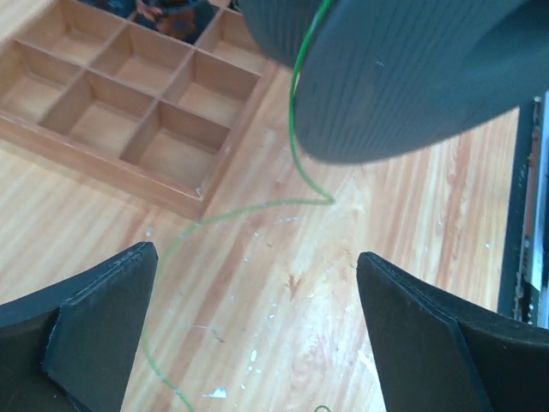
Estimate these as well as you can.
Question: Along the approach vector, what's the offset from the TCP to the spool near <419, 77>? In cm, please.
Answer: The forward offset of the spool near <419, 77> from the gripper's fingertips along the gripper's pointing direction is 4.6 cm.

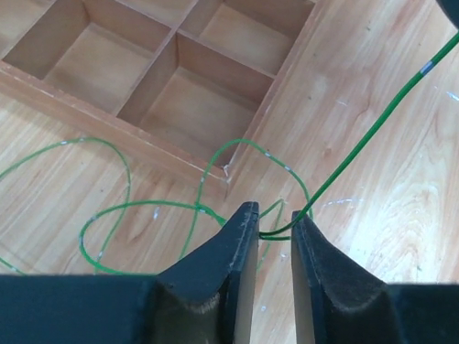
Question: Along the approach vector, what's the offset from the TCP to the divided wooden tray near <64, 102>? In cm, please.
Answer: The forward offset of the divided wooden tray near <64, 102> from the gripper's fingertips along the gripper's pointing direction is 11.3 cm.

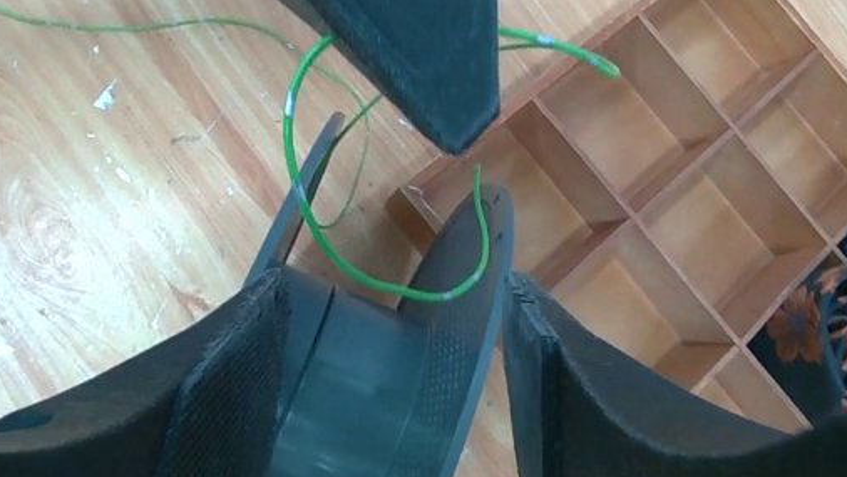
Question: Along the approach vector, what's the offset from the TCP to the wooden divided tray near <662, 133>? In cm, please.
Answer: The forward offset of the wooden divided tray near <662, 133> from the gripper's fingertips along the gripper's pointing direction is 23.4 cm.

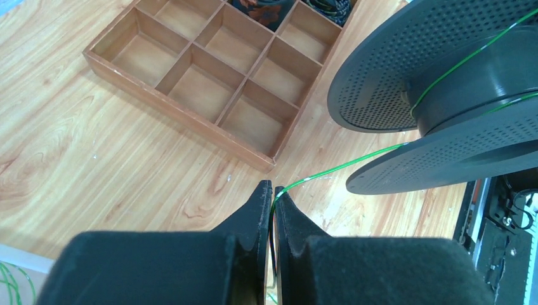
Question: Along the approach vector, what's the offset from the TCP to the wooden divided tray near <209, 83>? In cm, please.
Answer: The forward offset of the wooden divided tray near <209, 83> from the gripper's fingertips along the gripper's pointing direction is 24.7 cm.

